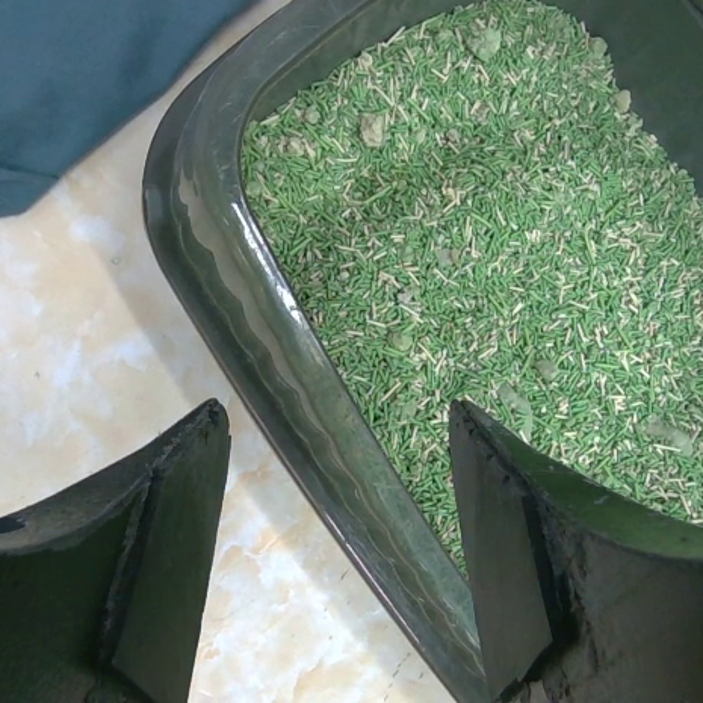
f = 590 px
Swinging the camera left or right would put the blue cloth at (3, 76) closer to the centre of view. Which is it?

left

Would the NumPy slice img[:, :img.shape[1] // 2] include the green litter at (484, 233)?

no

